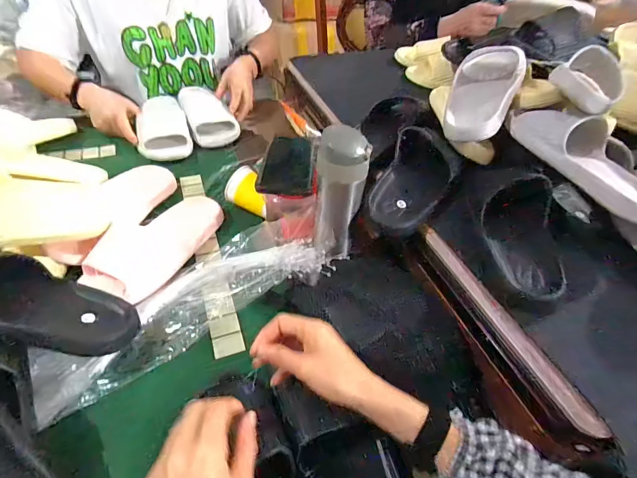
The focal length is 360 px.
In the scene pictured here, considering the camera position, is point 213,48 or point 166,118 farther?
point 213,48

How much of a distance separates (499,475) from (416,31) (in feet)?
3.338

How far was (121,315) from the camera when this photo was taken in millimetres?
469

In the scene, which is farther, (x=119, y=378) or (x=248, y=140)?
(x=248, y=140)

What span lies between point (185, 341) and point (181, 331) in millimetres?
14

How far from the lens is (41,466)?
342 mm

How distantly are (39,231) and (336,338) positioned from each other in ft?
1.409

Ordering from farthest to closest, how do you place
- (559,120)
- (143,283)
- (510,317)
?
1. (143,283)
2. (559,120)
3. (510,317)

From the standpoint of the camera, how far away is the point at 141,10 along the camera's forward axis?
84.9cm

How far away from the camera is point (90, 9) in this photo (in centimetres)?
82.8

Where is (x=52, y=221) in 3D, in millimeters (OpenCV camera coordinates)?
(-374, -25, 532)

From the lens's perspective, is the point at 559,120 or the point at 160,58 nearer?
the point at 559,120

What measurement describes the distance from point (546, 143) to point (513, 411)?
34.9 cm

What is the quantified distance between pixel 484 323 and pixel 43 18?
1062mm

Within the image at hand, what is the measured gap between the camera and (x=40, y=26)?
830 millimetres

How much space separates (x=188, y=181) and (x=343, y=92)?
494mm

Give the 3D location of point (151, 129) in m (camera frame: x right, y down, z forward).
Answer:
(-0.347, -0.227, 0.777)

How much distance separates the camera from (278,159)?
0.490 metres

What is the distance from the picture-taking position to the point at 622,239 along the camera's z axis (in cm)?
46.7

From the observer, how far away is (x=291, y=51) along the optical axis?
6.624 ft

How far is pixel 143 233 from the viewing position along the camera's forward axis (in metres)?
0.580

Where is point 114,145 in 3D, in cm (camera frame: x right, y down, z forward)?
(-43.8, -20.2, 80.6)

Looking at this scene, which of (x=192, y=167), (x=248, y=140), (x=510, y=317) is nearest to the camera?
(x=510, y=317)
